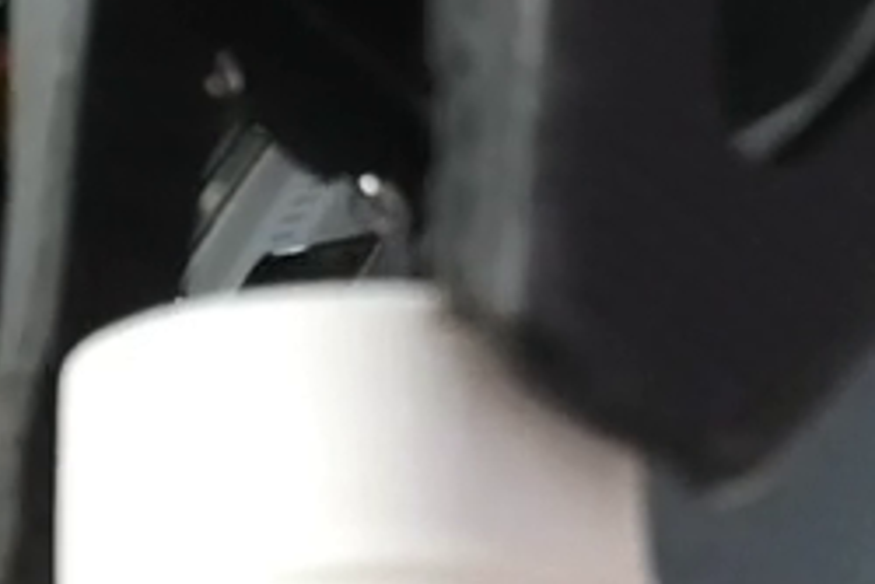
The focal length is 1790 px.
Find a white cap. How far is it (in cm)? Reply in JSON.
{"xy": [306, 445], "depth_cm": 7.3}
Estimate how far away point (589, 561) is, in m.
0.074
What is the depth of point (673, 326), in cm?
7.5
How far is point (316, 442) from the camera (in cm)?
7.3
